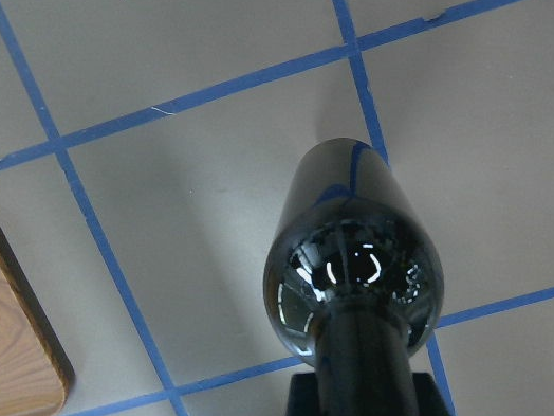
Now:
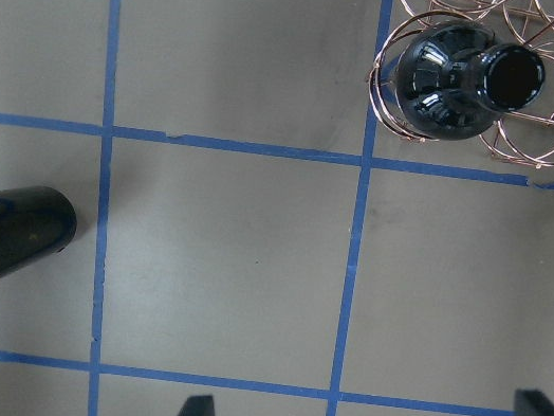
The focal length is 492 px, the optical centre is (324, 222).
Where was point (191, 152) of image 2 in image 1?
[463, 28]
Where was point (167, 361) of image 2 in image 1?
[507, 286]
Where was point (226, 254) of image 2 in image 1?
[542, 135]
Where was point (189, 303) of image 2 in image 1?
[513, 211]
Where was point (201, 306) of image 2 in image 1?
[528, 209]
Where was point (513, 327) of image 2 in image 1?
out of view
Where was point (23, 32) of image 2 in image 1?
out of view
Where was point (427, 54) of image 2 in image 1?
out of view
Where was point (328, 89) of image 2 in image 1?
out of view
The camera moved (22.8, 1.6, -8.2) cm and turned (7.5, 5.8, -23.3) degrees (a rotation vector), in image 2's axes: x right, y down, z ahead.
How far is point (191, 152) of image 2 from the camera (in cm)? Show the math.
Same point in image 1: (463, 28)
Lens distortion: small
Without the rotation = (463, 28) rotated by (-7.5, -5.8, 23.3) degrees = (456, 158)
Parallax in x = 456 - 191 = 265 px
Pixels from centre = 456 - 324 = 132 px
Depth = (focal length · move right - pixels from centre · move ahead) / parallax = (492 · 22.8 - 132 · (-8.2)) / 265 = (11217.6 - (-1082.4)) / 265 = 12300 / 265 = 46.4 cm
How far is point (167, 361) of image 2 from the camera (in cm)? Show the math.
Same point in image 1: (507, 286)
Lens distortion: small
Without the rotation = (507, 286) rotated by (-7.5, -5.8, 23.3) degrees = (406, 407)
Parallax in x = 406 - 167 = 239 px
Pixels from centre = 406 - 324 = 82 px
Depth = (focal length · move right - pixels from centre · move ahead) / parallax = (492 · 22.8 - 82 · (-8.2)) / 239 = (11217.6 - (-672.4)) / 239 = 11890 / 239 = 49.7 cm
